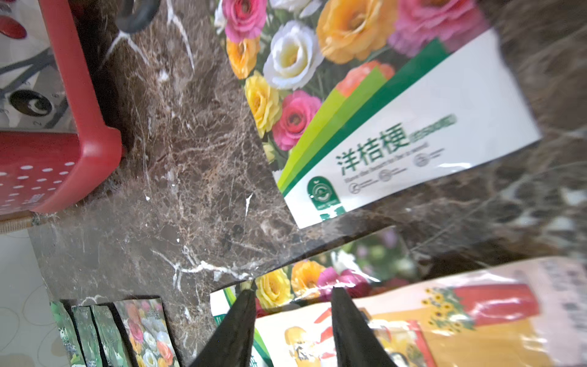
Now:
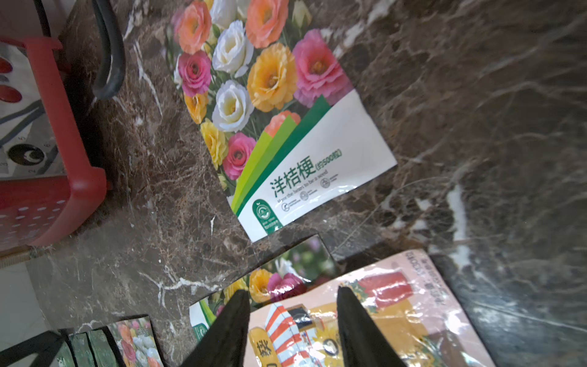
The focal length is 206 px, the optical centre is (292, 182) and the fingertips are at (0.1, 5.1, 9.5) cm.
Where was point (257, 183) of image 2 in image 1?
[317, 156]
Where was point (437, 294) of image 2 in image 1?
[581, 317]
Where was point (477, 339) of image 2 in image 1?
out of view
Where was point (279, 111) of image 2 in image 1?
[362, 63]
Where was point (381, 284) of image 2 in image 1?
[490, 296]
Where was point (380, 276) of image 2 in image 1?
[491, 286]
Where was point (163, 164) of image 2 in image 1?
[190, 129]
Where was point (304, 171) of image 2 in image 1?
[391, 142]
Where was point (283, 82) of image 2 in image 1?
[373, 21]
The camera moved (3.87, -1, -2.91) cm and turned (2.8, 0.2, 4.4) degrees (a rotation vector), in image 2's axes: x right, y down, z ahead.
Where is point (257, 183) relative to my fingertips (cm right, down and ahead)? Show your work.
Same point in image 1: (317, 156)
Lens distortion: small
With the camera's turn undone = (317, 156) rotated by (-2.8, -0.2, -4.4) degrees = (314, 164)
Disparity in x = 314 - 257 = 57 px
Pixels from centre = 314 - 292 = 22 px
Depth = (focal length * move right - pixels from centre * move ahead) / disparity = (206 * 3.87 - 22 * (-2.91)) / 57 = (797.22 - (-64.02)) / 57 = 861.24 / 57 = 15.1 cm
Right of the camera = (x - centre x) * depth / focal length = (257 - 292) * 15.1 / 206 = -2.6 cm
Down from the camera = (y - centre y) * depth / focal length = (183 - 182) * 15.1 / 206 = 0.1 cm
Offset = (right, down, depth) - fingertips = (-2.6, 0.1, 15.1) - (0.1, 5.1, 9.5) = (-2.7, -5.0, 5.6) cm
Between the fingers? no
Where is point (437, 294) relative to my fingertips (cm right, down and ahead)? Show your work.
Same point in image 1: (581, 317)
Lens distortion: small
With the camera's turn undone = (581, 317) rotated by (-2.8, -0.2, -4.4) degrees = (598, 308)
Disparity in x = 598 - 437 = 161 px
Pixels from centre = 598 - 292 = 306 px
Depth = (focal length * move right - pixels from centre * move ahead) / disparity = (206 * 3.87 - 306 * (-2.91)) / 161 = (797.22 - (-890.46)) / 161 = 1687.68 / 161 = 10.5 cm
Right of the camera ≈ 7.4 cm
Down from the camera ≈ 5.3 cm
Offset = (right, down, depth) - fingertips = (7.4, 5.3, 10.5) - (0.1, 5.1, 9.5) = (7.3, 0.2, 1.0) cm
Between the fingers? no
